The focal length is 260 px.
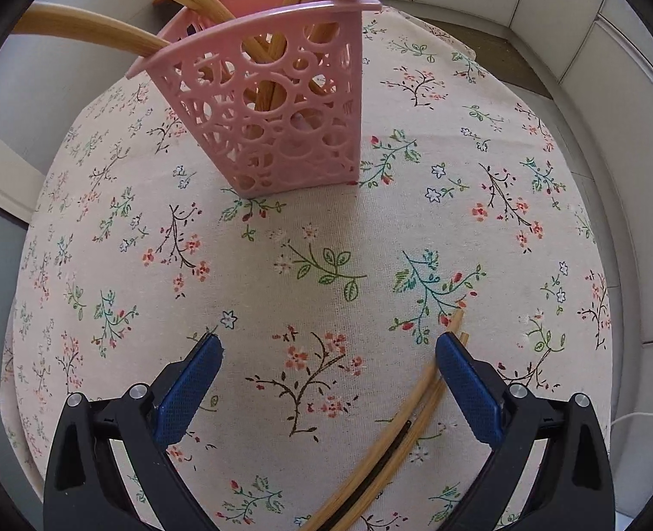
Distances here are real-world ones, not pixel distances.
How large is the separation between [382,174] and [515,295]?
0.101 meters

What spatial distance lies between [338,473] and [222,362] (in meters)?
0.083

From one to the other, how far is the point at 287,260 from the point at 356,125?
0.072 metres

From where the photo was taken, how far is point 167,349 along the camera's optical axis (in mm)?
125

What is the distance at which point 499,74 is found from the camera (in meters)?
0.508

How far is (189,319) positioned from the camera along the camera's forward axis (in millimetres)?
128

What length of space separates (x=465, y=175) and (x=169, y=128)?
0.732 ft

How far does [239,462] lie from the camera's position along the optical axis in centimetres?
10.6

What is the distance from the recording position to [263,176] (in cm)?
12.4

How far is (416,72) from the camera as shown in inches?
6.59

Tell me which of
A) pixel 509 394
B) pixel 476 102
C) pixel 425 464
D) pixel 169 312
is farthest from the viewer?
pixel 476 102

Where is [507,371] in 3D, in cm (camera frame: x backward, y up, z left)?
(-10.8, -5.6, -9.5)

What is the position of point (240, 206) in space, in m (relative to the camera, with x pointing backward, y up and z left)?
(-0.143, 0.034, 0.049)

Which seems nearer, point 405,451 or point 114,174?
point 405,451

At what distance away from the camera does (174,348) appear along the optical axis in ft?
0.409

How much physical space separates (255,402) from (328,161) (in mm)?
123

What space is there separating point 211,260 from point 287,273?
0.146 ft

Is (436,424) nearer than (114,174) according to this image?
Yes

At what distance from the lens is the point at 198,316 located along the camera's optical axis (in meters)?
0.128

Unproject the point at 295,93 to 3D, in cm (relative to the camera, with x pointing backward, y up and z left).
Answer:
(-7.7, 5.9, 1.1)

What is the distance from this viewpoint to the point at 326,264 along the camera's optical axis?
0.130 metres

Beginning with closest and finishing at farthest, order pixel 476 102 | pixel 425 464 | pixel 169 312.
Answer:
pixel 425 464 < pixel 169 312 < pixel 476 102

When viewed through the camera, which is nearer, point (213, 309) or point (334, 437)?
point (334, 437)
